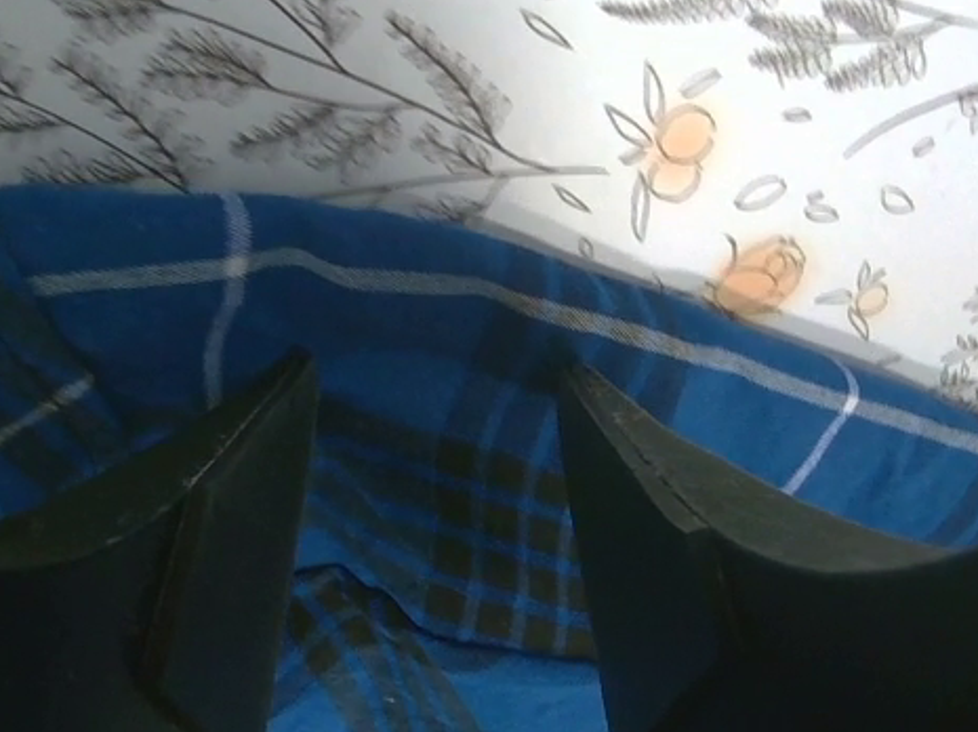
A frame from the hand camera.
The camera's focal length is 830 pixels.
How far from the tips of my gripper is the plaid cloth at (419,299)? Approximately 0.7 inches.
